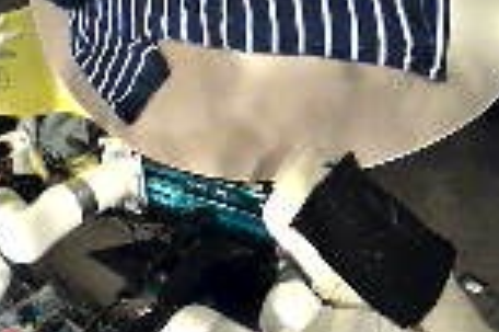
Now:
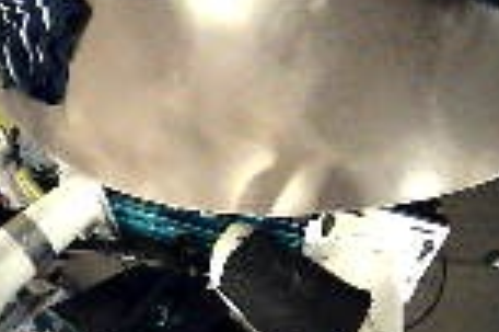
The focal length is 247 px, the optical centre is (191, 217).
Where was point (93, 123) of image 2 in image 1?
[159, 115]
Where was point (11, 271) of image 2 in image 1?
[66, 214]
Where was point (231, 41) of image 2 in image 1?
[255, 82]
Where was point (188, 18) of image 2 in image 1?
[235, 66]
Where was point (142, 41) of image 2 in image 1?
[206, 72]
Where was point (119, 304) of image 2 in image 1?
[142, 258]
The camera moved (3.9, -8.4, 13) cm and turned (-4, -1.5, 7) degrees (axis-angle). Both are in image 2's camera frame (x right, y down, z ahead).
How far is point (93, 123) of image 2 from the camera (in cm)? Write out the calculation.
Same point in image 1: (159, 115)
Lens distortion: too large to triangulate
Depth by eye ≈ 23.9 cm
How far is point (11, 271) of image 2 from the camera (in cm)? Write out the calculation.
Same point in image 1: (66, 214)
Lens distortion: too large to triangulate
Depth by eye ≈ 31.0 cm
